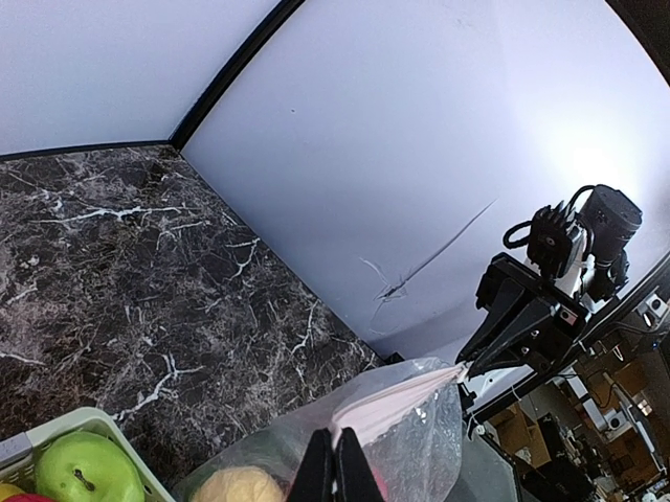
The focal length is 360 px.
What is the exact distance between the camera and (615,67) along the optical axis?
51.9 centimetres

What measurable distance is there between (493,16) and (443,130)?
0.912 feet

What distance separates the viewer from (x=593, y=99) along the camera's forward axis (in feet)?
1.827

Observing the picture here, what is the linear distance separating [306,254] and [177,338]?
16.80 inches

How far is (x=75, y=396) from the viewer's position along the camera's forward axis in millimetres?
260

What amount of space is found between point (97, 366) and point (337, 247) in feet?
1.825

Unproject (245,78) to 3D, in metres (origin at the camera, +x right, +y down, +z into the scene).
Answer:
(-0.178, -0.385, 0.721)

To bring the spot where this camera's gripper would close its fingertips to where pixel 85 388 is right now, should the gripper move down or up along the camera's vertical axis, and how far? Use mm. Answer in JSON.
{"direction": "down", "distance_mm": 76}

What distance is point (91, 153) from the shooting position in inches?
19.55

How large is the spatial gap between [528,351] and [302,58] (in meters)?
0.686

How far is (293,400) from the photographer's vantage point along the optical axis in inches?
18.86

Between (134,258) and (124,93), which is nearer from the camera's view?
(134,258)

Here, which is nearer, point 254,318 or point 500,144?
point 254,318

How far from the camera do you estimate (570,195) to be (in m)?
0.626

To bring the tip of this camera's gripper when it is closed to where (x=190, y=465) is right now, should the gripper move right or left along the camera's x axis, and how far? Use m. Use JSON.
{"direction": "left", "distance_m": 0.139}

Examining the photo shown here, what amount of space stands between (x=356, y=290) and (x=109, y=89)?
2.084 feet

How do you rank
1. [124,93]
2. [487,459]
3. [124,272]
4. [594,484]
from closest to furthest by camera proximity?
[124,272]
[124,93]
[487,459]
[594,484]

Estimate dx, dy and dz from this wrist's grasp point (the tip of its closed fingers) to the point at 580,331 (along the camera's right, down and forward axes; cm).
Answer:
(20.2, 0.9, 14.1)

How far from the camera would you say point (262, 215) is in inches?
31.38

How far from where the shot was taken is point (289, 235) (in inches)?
31.26

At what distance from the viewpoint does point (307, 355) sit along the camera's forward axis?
578 mm

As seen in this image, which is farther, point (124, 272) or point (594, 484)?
point (594, 484)

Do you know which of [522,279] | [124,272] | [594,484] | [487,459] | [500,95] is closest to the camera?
[522,279]

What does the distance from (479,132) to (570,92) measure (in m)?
0.227

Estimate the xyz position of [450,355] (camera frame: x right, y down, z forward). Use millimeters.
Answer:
(290, 238, 779)

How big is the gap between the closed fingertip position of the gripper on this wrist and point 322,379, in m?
0.490

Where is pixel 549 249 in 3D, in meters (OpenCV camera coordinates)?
(0.158, -0.002, 0.220)
